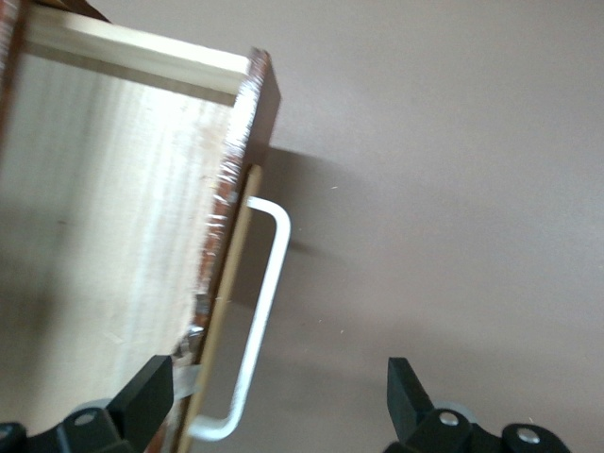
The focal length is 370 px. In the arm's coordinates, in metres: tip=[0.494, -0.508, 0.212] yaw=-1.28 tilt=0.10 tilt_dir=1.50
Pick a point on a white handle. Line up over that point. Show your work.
White handle: pixel (206, 428)
Going straight down, the gripper lands at: (315, 278)
Gap right in the image ≈ -0.064 m
Gap up in the image ≈ -0.075 m
Image right, in the arm's axes = (cos(yaw), sin(yaw)) = (cos(-1.28), sin(-1.28)) = (0.287, -0.958)
Image up, in the arm's axes = (-sin(yaw), cos(yaw)) = (0.958, 0.287)
Move = gap right × image right + gap up × image up = -0.064 × (0.287, -0.958) + (-0.075) × (0.958, 0.287) = (-0.090, 0.040) m
Target = tip + move = (0.494, -0.508) + (-0.090, 0.040) = (0.404, -0.468) m
Length of the move = √((-0.090)² + 0.040²) = 0.098 m
Lined up to begin with (within 0.02 m)? 0.098 ≥ 0.02, so no
